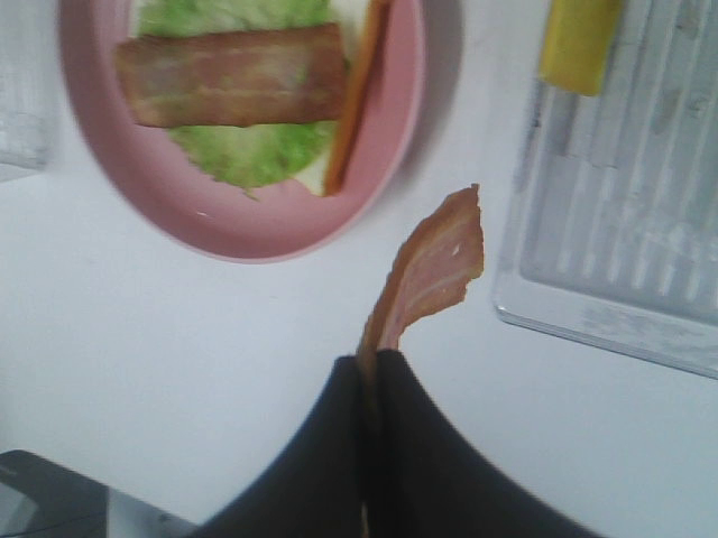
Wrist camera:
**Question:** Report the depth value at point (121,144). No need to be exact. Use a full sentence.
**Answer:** The camera sees point (121,144) at a depth of 32 cm.

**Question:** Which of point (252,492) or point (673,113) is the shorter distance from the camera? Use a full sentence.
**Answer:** In the depth comparison of point (252,492) and point (673,113), the closer one is point (252,492).

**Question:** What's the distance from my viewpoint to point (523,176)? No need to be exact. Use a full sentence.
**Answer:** In this image, the depth of point (523,176) is roughly 27 cm.

